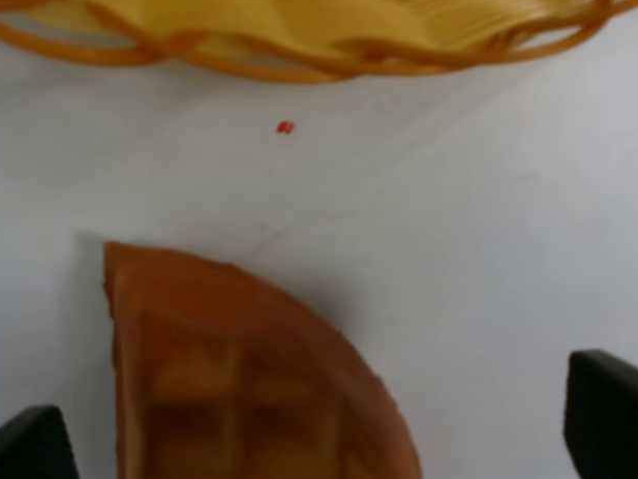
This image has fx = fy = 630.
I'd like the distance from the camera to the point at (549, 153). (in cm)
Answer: 15.4 centimeters.
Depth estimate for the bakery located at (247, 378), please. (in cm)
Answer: 14.0 centimeters.
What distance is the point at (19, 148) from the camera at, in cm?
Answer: 14.6 centimeters.
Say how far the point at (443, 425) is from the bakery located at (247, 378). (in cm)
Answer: 5.4 centimeters.
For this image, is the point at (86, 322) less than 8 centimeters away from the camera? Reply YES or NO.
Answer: NO.
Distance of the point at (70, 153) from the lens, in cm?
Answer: 14.8 centimeters.
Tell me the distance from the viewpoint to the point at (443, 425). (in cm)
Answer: 16.0 centimeters.
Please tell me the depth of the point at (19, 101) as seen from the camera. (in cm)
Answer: 14.5 centimeters.
